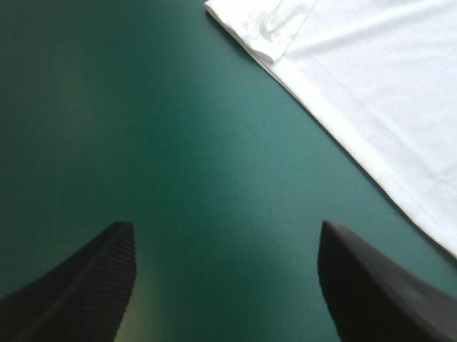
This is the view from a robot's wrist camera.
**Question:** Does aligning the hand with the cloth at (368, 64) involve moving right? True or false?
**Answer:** true

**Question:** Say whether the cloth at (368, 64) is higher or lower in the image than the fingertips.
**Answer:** higher

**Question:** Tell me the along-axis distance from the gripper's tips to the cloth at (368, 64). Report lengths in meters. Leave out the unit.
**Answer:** 0.271

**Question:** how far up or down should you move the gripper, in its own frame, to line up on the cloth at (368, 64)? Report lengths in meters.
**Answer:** up by 0.028

